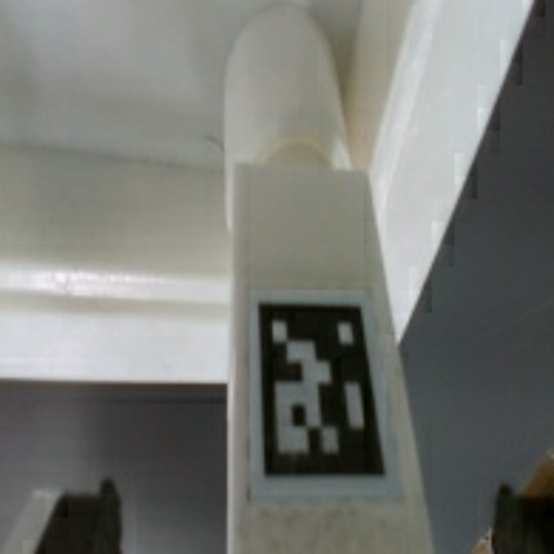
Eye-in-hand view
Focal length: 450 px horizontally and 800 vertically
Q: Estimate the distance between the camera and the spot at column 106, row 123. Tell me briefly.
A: Approximately 0.13m.
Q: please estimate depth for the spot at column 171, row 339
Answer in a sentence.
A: It's 0.14m away.
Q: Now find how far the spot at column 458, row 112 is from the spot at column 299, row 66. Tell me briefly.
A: ~0.04m
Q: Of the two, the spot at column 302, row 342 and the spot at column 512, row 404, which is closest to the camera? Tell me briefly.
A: Closer: the spot at column 302, row 342
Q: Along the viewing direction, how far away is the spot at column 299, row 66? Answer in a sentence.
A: It's 0.11m away.
